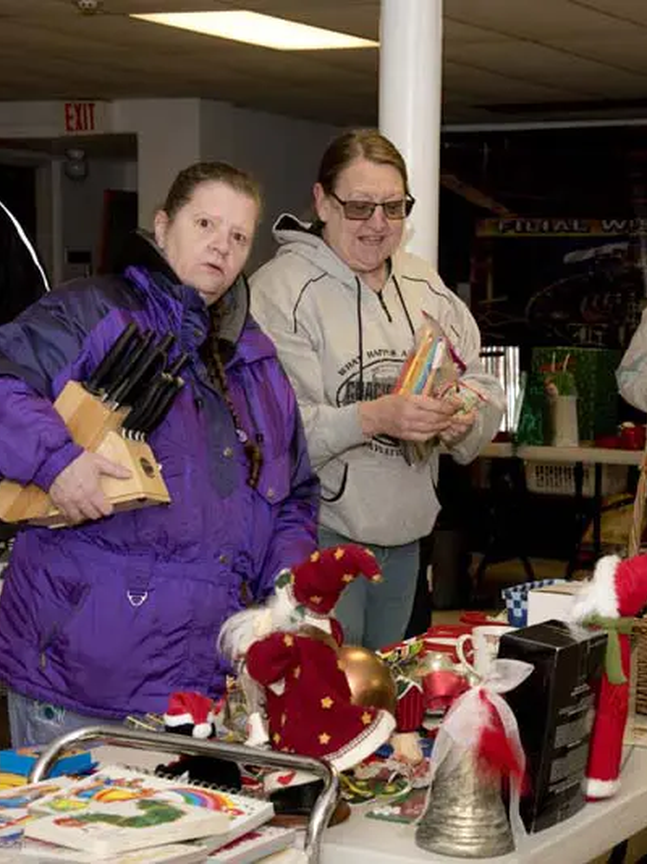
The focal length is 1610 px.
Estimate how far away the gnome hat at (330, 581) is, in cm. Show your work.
Endpoints: (296, 602), (370, 551)
Real size ≈ 10.8 cm
Size in pixels = √((370 - 296)² + (602 - 551)²) = 90 px
Depth = focal length × real size / size in pixels = 1610 × 10.8 / 90 = 193.2 cm
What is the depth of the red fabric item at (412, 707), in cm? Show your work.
Endpoints: (409, 681), (409, 732)
Real size ≈ 6.7 cm
Size in pixels = 732 - 681 = 51 px
Depth = focal length × real size / size in pixels = 1610 × 6.7 / 51 = 211.5 cm
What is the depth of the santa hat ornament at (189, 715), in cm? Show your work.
Endpoints: (163, 715), (216, 715)
Real size ≈ 6.4 cm
Size in pixels = 216 - 163 = 53 px
Depth = focal length × real size / size in pixels = 1610 × 6.4 / 53 = 194.4 cm
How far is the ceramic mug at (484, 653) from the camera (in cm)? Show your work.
Endpoints: (498, 624), (471, 675)
Real size ≈ 8.2 cm
Size in pixels = √((498 - 471)² + (675 - 624)²) = 58 px
Depth = focal length × real size / size in pixels = 1610 × 8.2 / 58 = 227.6 cm
